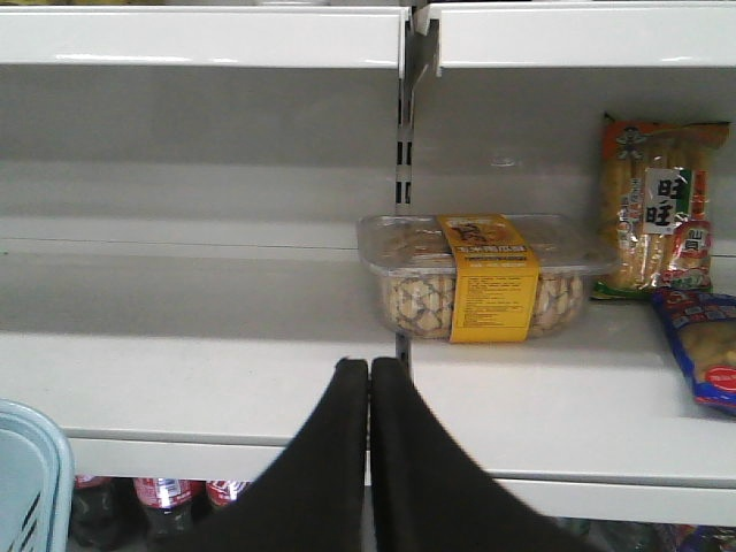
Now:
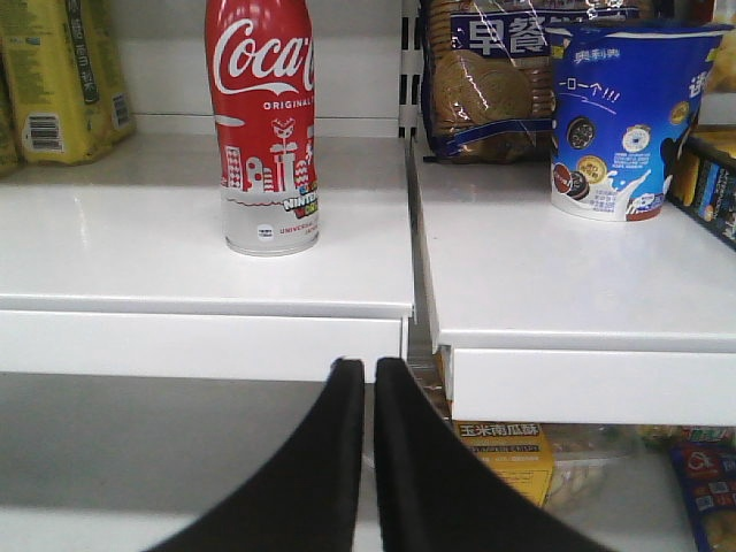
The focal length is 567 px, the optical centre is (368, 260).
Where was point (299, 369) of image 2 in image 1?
[318, 57]
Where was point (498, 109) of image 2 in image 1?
out of view
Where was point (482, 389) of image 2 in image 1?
[465, 42]
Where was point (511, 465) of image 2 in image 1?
[501, 271]
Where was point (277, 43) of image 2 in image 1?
out of view
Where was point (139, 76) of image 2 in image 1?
out of view
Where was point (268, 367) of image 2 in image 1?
[293, 55]
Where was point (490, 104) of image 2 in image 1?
out of view
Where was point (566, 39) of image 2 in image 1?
out of view
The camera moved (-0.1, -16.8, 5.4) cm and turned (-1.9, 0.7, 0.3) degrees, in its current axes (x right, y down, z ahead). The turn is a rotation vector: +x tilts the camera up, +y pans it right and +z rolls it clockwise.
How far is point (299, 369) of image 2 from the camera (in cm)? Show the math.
Same point in image 1: (318, 57)
Lens distortion: small
With the camera's turn undone = (318, 57) rotated by (1.9, -0.7, -0.3) degrees = (309, 36)
Parallax in y = 36 - 369 = -333 px
Pixels from centre = 36 - 260 = -224 px
Depth = (focal length · move down - pixels from centre · move ahead) / parallax = (567 · (-16.8) - (-224) · 5.4) / (-333) = (-9525.6 - (-1209.6)) / (-333) = -8316 / (-333) = 25.0 cm
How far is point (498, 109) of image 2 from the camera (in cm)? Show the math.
Same point in image 1: out of view, so can't triangulate
Depth ≈ 44.0 cm
